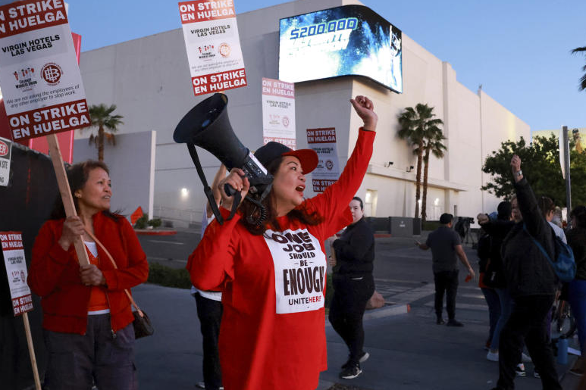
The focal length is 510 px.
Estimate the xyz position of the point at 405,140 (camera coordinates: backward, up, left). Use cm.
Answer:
(-4434, 467, -959)

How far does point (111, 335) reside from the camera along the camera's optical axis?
283 centimetres

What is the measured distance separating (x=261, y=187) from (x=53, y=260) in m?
1.34

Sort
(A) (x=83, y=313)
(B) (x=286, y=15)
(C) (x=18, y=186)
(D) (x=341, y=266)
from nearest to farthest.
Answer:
(A) (x=83, y=313) < (C) (x=18, y=186) < (D) (x=341, y=266) < (B) (x=286, y=15)

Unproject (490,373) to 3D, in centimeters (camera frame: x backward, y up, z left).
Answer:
(-566, -196, -216)

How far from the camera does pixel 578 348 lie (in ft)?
23.0

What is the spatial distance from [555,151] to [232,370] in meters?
44.6

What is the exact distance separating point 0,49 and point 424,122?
139 ft

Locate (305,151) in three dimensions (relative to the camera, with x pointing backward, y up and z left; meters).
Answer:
(-2.77, 0.24, -0.06)

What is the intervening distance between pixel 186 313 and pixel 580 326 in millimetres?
5764

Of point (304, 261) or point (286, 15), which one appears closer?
point (304, 261)

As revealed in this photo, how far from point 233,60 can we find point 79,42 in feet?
28.7

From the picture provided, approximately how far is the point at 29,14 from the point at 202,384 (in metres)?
3.44

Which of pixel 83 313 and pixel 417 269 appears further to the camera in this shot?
pixel 417 269

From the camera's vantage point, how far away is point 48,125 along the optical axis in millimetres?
3381

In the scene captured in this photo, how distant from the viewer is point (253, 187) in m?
2.19

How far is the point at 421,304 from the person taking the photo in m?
11.0

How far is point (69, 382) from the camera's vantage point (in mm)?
2697

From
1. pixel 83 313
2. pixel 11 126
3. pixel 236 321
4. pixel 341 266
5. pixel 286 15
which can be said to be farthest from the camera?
pixel 286 15

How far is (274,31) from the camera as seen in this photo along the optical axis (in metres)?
41.4

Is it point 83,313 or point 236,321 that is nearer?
point 236,321

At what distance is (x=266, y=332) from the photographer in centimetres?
228

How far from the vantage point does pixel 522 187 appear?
180 inches
